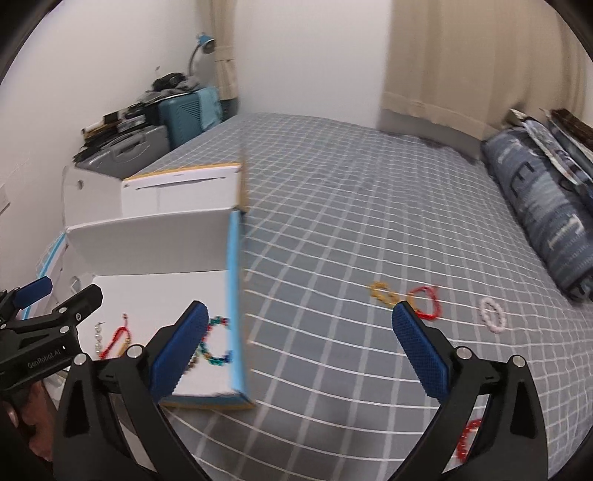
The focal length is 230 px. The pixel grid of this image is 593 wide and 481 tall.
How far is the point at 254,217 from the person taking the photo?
0.49 meters

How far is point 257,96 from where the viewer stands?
1118 millimetres

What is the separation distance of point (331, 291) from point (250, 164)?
56.8 cm

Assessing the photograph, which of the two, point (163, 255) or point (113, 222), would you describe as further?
point (163, 255)

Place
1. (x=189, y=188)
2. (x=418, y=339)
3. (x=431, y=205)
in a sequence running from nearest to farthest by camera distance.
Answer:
(x=418, y=339) < (x=189, y=188) < (x=431, y=205)

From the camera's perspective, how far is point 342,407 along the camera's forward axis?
8.26 inches

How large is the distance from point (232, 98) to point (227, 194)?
0.94 metres

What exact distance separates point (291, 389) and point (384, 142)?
101.6 cm

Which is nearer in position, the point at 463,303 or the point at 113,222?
the point at 113,222

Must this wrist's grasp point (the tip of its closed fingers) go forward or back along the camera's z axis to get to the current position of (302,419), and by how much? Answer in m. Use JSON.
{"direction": "forward", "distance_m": 0.068}

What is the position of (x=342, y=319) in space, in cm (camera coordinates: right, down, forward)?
(5.6, 11.1, 30.5)

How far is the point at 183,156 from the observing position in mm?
800

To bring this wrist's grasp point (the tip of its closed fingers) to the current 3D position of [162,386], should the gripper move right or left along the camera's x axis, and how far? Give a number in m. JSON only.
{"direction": "left", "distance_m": 0.050}

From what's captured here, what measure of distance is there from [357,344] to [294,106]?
1211mm

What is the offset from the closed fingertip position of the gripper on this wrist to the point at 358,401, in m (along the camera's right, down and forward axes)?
(0.066, 0.154, 0.086)

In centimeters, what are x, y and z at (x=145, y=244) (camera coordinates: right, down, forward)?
(-24.5, 0.6, 29.5)

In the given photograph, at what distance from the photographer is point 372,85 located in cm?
89.6

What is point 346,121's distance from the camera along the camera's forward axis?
3.503 ft

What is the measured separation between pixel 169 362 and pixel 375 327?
0.939 ft

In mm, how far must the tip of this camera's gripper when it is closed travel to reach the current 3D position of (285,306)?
200

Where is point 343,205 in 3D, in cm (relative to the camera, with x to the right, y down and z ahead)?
(10.2, -8.7, 55.6)

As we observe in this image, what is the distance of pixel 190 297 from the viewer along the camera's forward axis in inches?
12.39

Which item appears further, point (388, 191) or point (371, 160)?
point (371, 160)

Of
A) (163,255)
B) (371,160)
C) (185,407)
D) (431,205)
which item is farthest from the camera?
(371,160)

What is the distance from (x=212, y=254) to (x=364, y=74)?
3.586 feet

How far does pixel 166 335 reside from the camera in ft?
0.24

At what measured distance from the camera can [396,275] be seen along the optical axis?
37.7cm
